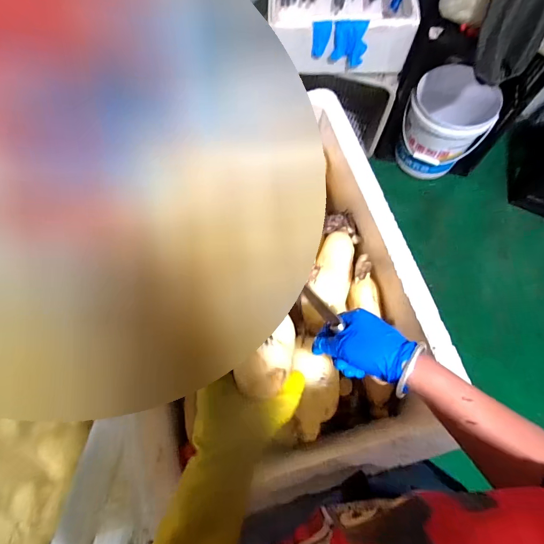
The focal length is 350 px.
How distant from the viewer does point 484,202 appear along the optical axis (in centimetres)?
143.7

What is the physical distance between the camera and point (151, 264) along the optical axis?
2.276ft

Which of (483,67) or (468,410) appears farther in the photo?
(483,67)

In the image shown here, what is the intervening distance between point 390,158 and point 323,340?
1.321 meters

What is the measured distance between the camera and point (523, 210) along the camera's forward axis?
1.430 metres

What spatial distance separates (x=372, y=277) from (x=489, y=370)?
1.136 meters

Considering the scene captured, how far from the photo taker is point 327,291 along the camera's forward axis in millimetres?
581

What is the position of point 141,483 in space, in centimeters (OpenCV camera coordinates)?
(-16.2, 25.9, 44.1)

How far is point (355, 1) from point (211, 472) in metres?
1.413

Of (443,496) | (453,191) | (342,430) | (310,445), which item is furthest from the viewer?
(453,191)

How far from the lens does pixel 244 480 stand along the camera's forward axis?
311 mm

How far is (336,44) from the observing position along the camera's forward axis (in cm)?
107.6

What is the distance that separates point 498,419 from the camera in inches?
13.41

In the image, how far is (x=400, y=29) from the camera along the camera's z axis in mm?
1027

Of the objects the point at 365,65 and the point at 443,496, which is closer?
the point at 443,496

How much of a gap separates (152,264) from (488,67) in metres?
1.024

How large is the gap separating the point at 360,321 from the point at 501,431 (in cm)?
16.1

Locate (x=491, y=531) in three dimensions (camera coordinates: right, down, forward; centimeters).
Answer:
(12.7, 15.0, 21.6)

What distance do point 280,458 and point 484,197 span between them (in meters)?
1.355

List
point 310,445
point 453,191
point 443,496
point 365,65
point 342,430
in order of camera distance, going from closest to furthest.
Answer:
point 443,496, point 310,445, point 342,430, point 365,65, point 453,191

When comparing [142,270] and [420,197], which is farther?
[420,197]

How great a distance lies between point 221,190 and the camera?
27.06 inches

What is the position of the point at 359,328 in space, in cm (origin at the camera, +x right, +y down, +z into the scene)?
(9.8, 6.4, 41.1)
